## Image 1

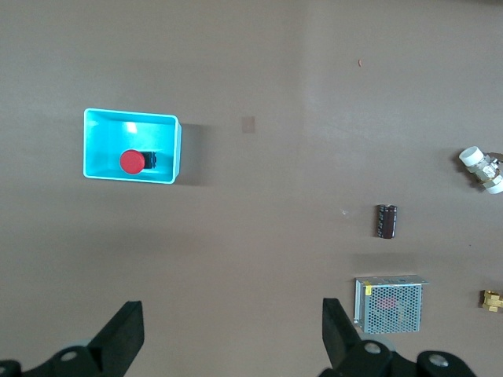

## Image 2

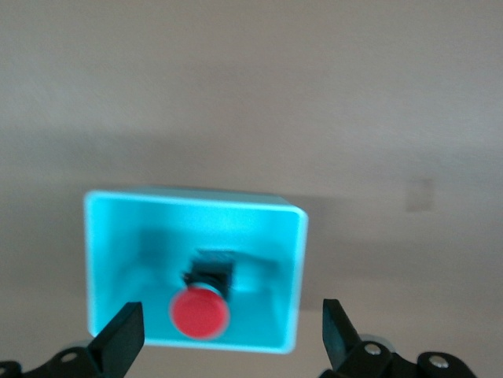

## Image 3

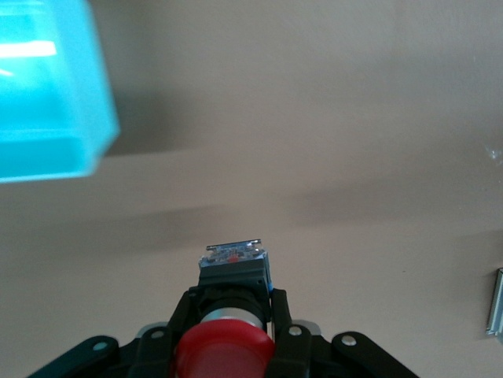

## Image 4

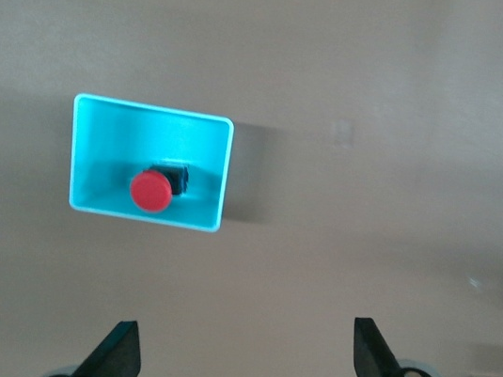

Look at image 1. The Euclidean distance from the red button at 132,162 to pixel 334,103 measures 36.6 cm.
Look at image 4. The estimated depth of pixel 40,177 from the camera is 42.9 cm.
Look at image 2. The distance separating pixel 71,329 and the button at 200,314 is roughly 17.6 cm.
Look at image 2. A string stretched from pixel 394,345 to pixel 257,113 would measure 25.9 cm.
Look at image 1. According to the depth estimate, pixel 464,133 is 57.7 cm from the camera.
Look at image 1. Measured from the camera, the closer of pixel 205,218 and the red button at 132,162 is the red button at 132,162.
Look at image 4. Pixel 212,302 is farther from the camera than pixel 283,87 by 6.1 cm.
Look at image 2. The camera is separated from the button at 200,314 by 20.5 cm.
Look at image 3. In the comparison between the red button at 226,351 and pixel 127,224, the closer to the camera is the red button at 226,351.
